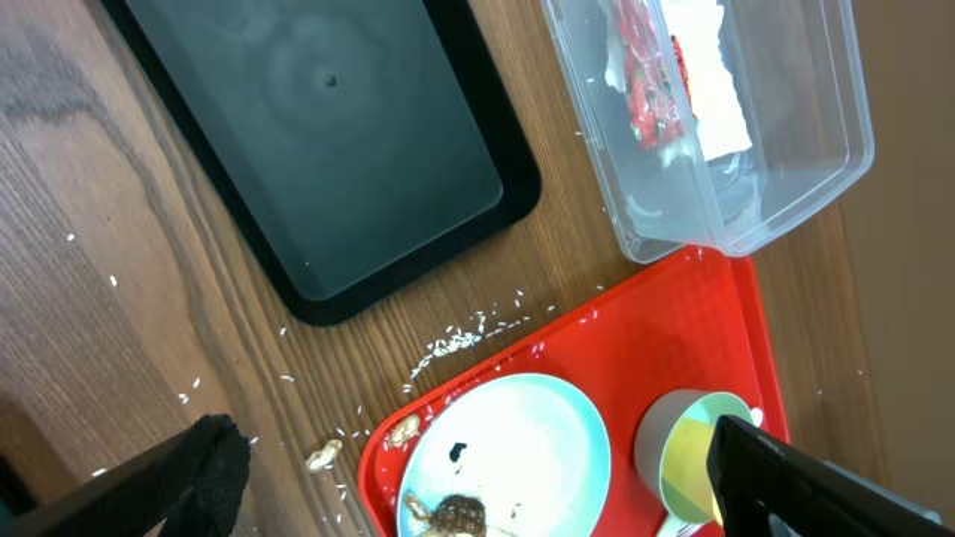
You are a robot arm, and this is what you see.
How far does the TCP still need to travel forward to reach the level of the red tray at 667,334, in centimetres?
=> 30.7
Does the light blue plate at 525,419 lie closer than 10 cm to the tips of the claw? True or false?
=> False.
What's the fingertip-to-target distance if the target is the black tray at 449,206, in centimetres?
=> 27.1
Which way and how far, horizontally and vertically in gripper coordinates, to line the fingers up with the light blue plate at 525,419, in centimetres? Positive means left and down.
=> [-3.9, 20.6]
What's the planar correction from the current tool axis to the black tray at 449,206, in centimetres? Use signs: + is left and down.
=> [2.0, 4.2]
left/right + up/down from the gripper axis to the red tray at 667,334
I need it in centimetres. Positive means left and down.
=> [-17.7, 18.1]
